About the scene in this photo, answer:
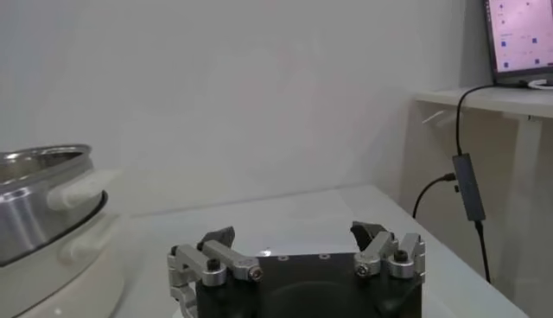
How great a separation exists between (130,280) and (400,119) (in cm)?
68.2

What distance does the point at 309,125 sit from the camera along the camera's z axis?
0.70m

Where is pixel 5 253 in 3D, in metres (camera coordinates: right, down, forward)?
(-0.263, 0.086, 0.272)

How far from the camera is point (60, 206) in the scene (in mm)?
302

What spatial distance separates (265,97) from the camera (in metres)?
0.67

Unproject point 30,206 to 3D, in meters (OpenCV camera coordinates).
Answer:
(-0.253, 0.044, 0.287)

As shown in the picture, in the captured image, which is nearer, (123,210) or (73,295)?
(73,295)

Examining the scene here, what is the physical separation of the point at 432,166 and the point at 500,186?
15.6cm

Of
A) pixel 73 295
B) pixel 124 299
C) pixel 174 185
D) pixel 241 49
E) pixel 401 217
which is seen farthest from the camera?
pixel 174 185

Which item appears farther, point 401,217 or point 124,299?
point 401,217

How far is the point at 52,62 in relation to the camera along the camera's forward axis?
0.59 m

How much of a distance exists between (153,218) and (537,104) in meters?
0.78

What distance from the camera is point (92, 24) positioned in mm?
582

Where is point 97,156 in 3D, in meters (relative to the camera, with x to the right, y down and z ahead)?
(-0.426, -0.017, 0.662)

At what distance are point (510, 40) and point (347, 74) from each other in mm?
360

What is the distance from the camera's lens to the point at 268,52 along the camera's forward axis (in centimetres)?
64.0

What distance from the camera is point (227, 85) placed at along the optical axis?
65.0 centimetres

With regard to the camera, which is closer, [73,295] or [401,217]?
[73,295]

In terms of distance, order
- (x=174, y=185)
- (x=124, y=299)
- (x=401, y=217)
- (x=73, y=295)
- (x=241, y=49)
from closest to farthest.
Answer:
1. (x=73, y=295)
2. (x=124, y=299)
3. (x=401, y=217)
4. (x=241, y=49)
5. (x=174, y=185)

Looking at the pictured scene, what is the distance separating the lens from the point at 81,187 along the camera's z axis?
1.041 ft

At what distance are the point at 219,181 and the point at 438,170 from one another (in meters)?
0.59

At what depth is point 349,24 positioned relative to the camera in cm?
64.4

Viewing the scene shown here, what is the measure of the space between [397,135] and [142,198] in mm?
666
